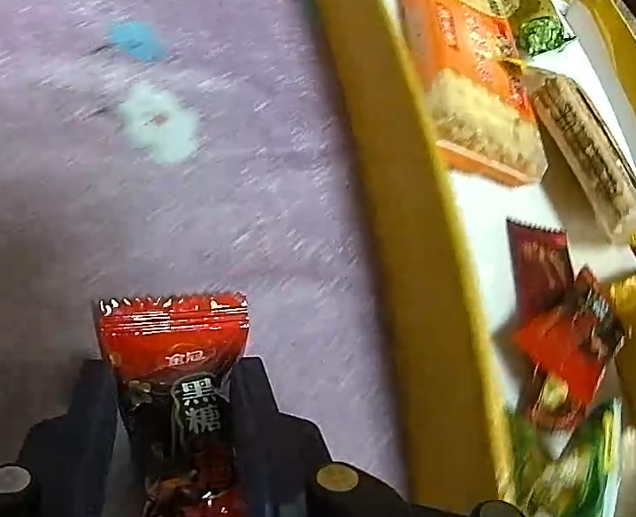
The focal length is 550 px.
* **the surface at (524, 85) distance from viewpoint (inches):** 9.0
* **the surface at (342, 212) z-depth (inches):** 7.0
* **farther from lens, the gold-rimmed tray at (340, 9) or the red-and-black wrapped candy at (185, 425):** gold-rimmed tray
* **which nearer the purple flowered cloth at (21, 150) vs the surface at (230, 147):** purple flowered cloth at (21, 150)
* **distance the gold-rimmed tray at (340, 9) to the red-and-black wrapped candy at (185, 425) (inches):** 6.2
* **the surface at (333, 207) distance to camera (inches):** 7.0
